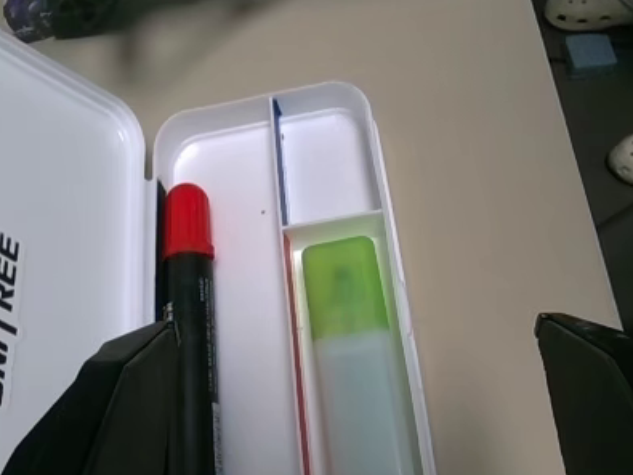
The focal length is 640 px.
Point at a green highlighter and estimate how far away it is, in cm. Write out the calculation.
Position in the image: (361, 371)
Endpoints: (324, 419), (409, 409)
Span in pixels = √((409 - 324)² + (419 - 409)²) = 86 px
Actual span ≈ 2.7 cm
Distance from the camera = focal length · actual span / span in pixels = 640 · 2.7 / 86 = 20.1 cm
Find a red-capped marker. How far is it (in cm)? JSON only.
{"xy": [193, 454], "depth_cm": 19.1}
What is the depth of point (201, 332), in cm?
20.8
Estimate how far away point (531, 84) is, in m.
0.254
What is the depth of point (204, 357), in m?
0.206
